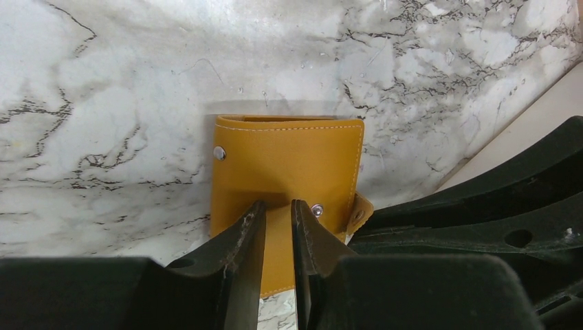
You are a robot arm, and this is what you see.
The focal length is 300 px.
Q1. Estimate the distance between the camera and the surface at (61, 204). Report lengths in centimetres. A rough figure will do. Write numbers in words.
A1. twelve centimetres

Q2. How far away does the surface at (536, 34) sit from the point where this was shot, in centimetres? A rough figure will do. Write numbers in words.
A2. twenty-five centimetres

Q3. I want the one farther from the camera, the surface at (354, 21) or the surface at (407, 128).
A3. the surface at (407, 128)

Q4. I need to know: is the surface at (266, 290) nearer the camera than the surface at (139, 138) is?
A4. no

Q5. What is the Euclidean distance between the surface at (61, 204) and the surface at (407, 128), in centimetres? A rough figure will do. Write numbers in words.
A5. twenty centimetres

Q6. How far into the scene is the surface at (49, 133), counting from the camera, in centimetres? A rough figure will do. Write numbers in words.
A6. eleven centimetres

